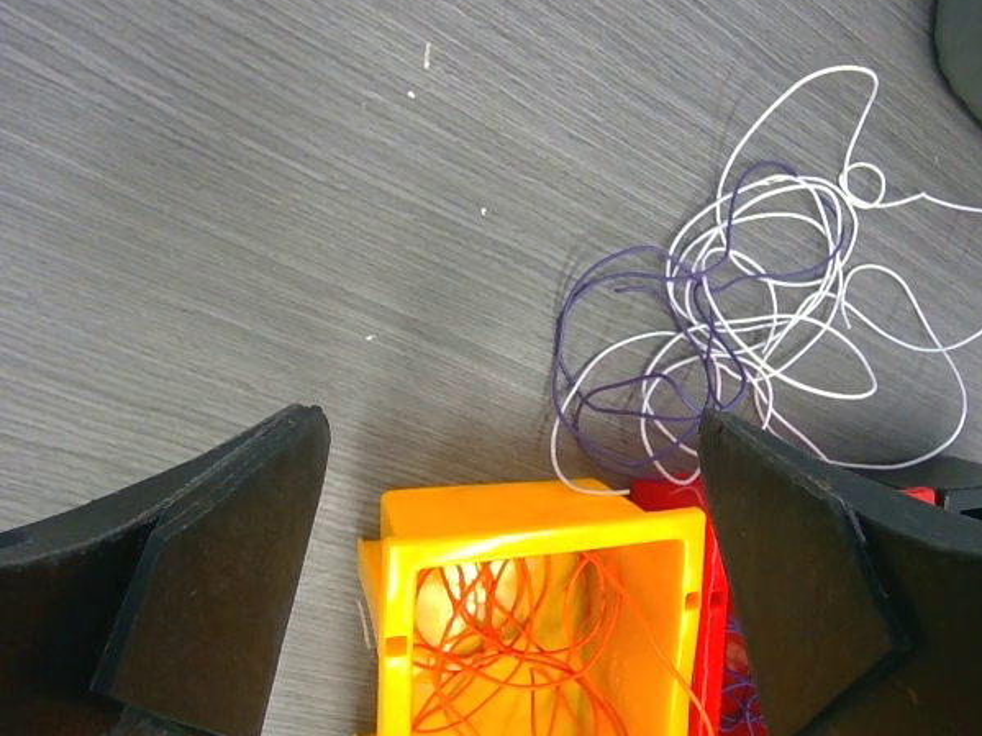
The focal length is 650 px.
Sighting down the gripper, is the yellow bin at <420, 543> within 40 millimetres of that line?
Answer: No
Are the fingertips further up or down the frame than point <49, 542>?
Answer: Up
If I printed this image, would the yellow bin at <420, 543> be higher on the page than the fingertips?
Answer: No
